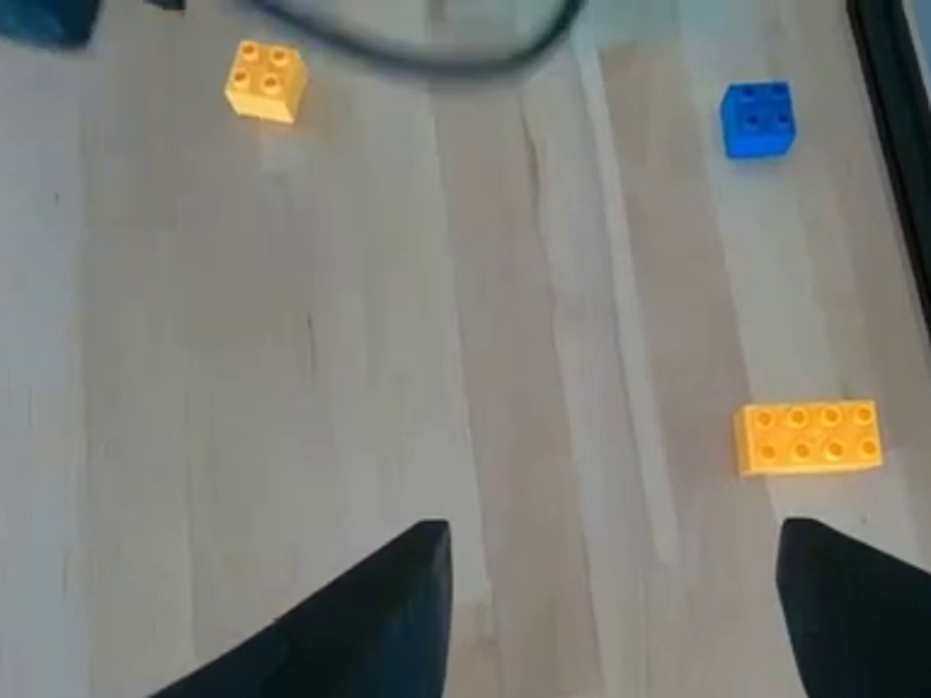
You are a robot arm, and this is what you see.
> With pixel columns counted from the left edge, is the centre column minus the yellow-orange block located at 798,437's column negative or positive?
Negative.
> In top-left-origin pixel coordinates, would checking whether the y of the yellow-orange block located at 798,437 exceeds the y of the blue block located at 755,107 return true?
Yes.
> Sorting detections by x ascending, would the yellow-orange block located at 798,437 come before or after an object sitting exactly at the image centre?
After.
